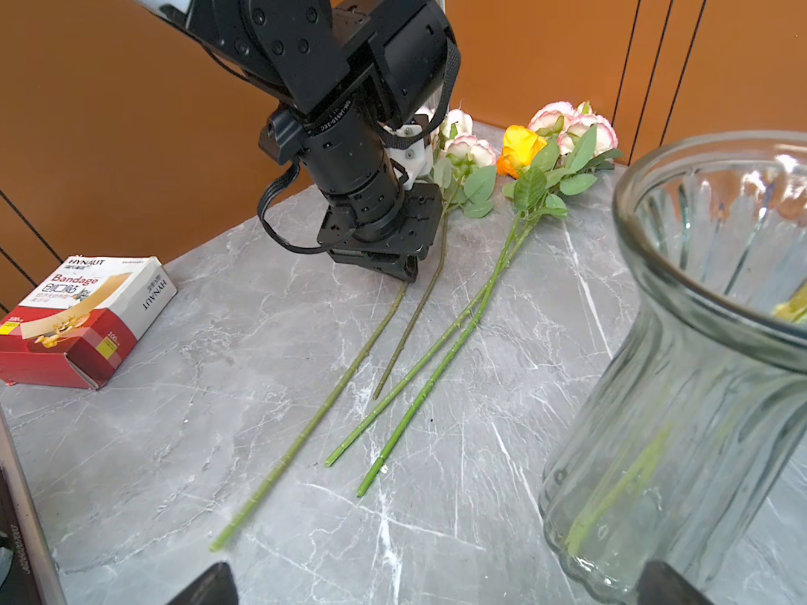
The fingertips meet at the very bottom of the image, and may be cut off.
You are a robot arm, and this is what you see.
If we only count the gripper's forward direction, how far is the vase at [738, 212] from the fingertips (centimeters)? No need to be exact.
Measured along the approach axis, the fingertips are short of the vase at [738, 212] by 8cm.
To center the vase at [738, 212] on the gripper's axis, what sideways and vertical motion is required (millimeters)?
The in-plane displacement from the gripper axis to the vase at [738, 212] amounts to 107mm right and 64mm up.
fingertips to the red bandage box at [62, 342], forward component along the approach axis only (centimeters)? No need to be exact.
The approach-axis offset between the TCP and the red bandage box at [62, 342] is 27cm.
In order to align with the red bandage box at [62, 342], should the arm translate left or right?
Measured against the claw, the red bandage box at [62, 342] lies left.
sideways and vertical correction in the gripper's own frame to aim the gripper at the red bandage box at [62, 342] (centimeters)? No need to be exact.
To line the gripper up with the red bandage box at [62, 342] in its own frame, it should move 33cm left and 7cm down.
